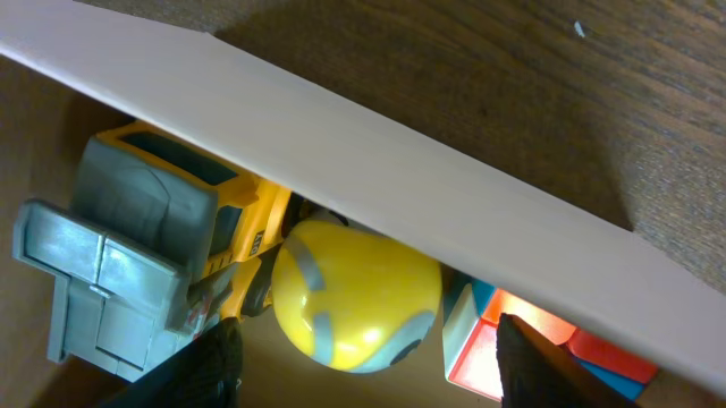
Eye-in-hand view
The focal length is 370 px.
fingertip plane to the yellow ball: 0.5 in.
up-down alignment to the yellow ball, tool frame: 0.3 in up.
